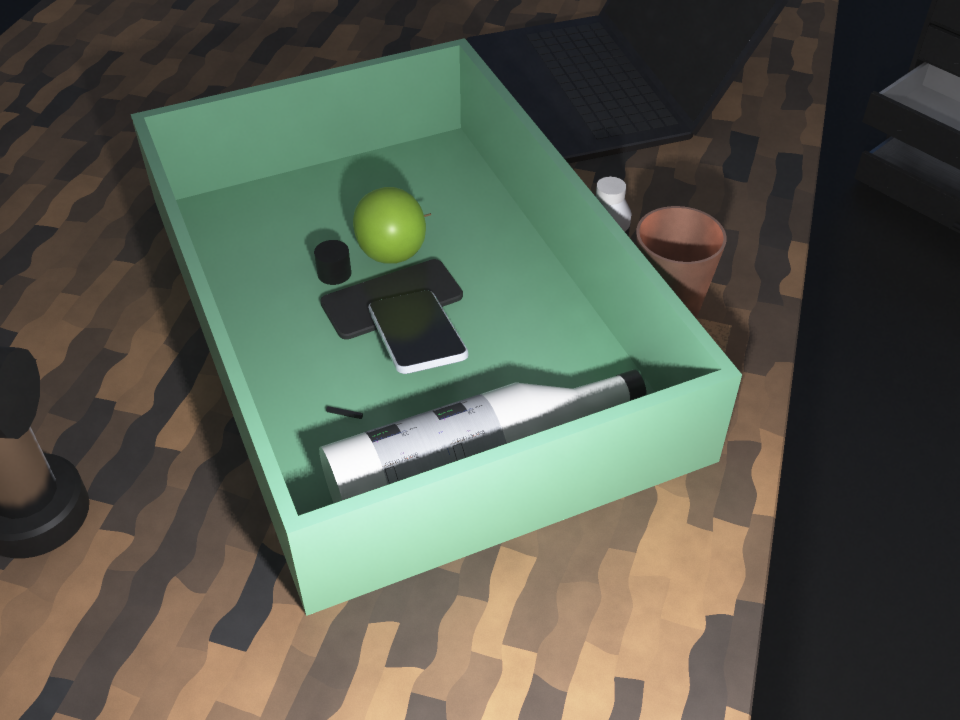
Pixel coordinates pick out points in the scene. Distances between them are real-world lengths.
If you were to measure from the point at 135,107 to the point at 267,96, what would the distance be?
0.914 feet

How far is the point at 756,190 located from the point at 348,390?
1.842ft

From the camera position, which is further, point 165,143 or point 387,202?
point 165,143

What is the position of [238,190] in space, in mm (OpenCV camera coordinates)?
(-288, -202, 1263)

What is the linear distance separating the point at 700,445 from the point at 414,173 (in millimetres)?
529

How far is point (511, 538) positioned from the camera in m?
0.928

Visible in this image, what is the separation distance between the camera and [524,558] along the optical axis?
916 millimetres

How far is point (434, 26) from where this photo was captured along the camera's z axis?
153.0 cm

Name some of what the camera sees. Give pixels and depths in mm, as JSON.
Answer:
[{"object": "phone", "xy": [404, 281], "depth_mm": 1141}, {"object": "laptop", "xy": [627, 70], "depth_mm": 1425}]

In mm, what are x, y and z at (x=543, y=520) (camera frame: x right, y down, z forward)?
(56, 141, 930)

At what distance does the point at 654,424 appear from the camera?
35.31 inches

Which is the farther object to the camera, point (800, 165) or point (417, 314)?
point (800, 165)

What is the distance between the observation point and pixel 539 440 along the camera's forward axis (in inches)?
33.52

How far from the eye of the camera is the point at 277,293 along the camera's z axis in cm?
114.0

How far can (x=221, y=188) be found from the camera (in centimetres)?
126.6

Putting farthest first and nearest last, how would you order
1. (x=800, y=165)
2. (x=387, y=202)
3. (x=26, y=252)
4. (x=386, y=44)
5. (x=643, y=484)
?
(x=386, y=44), (x=800, y=165), (x=26, y=252), (x=387, y=202), (x=643, y=484)

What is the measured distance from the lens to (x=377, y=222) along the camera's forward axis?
1114 millimetres

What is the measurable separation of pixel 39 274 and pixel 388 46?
1.951 ft
